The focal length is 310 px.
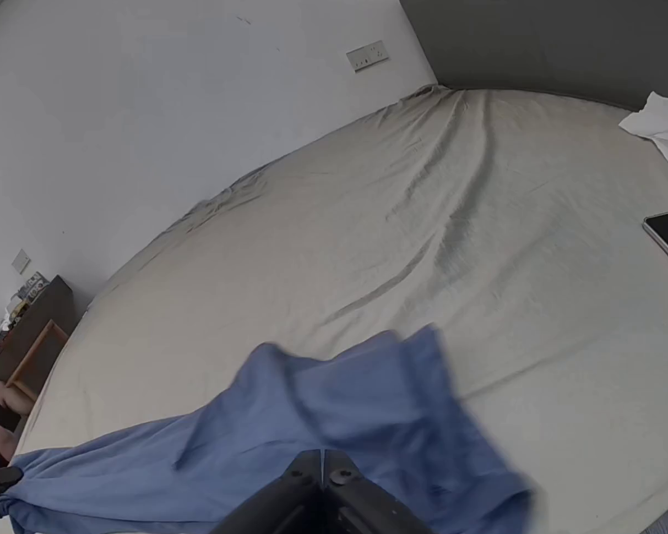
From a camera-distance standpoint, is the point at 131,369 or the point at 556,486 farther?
the point at 131,369

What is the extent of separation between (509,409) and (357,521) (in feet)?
0.553

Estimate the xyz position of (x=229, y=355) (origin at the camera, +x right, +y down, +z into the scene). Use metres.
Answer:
(-0.131, 0.109, 0.366)

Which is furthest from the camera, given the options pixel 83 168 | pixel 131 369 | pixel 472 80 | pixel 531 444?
pixel 83 168

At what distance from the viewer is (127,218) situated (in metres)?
1.364

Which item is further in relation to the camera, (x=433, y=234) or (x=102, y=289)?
(x=102, y=289)

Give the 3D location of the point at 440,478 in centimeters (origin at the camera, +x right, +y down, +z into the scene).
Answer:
(6.5, 12.3, 14.9)

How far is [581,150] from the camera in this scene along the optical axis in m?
0.385

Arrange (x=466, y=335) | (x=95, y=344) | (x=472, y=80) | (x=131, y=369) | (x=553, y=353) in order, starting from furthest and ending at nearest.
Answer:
(x=472, y=80) → (x=95, y=344) → (x=131, y=369) → (x=466, y=335) → (x=553, y=353)

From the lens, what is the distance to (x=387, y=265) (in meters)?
0.368

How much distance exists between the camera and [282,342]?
342mm

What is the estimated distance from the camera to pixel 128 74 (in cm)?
104.7

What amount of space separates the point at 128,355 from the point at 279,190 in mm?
597

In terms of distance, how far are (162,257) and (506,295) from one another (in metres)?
1.084

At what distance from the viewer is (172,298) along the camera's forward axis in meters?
0.640

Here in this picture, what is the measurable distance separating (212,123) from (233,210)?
58.3 cm

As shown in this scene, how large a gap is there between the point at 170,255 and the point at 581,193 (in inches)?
42.35

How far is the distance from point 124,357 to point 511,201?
0.737 metres

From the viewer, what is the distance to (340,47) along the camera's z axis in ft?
3.861

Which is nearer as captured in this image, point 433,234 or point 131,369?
point 433,234

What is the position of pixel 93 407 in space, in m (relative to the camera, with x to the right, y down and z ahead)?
(-0.475, 0.253, 0.447)

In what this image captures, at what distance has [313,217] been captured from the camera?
594mm

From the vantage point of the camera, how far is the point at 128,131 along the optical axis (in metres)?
1.174
